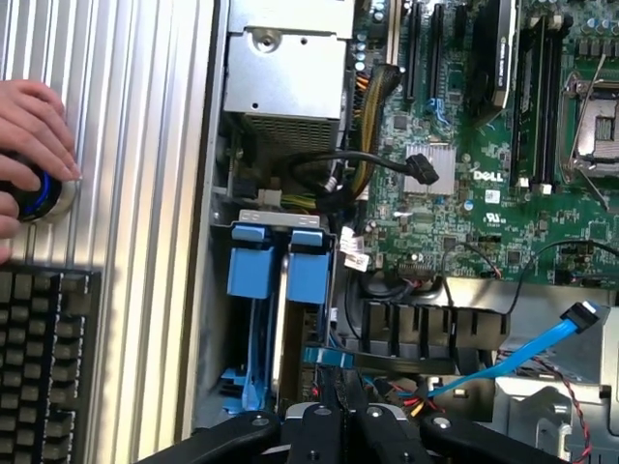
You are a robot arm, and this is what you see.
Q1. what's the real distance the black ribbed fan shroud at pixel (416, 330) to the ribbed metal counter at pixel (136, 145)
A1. 31.2 cm

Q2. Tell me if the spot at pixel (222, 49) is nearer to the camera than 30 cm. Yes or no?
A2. Yes

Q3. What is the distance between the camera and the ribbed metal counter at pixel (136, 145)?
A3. 37.7 cm

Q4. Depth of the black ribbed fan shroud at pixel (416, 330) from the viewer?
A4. 26.7 cm

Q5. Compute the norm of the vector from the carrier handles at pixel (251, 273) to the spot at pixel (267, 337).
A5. 4.7 cm

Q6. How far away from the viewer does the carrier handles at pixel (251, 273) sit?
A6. 20.9 cm

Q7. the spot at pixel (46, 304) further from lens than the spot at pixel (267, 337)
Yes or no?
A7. Yes

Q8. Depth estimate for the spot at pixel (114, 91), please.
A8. 37.9 cm

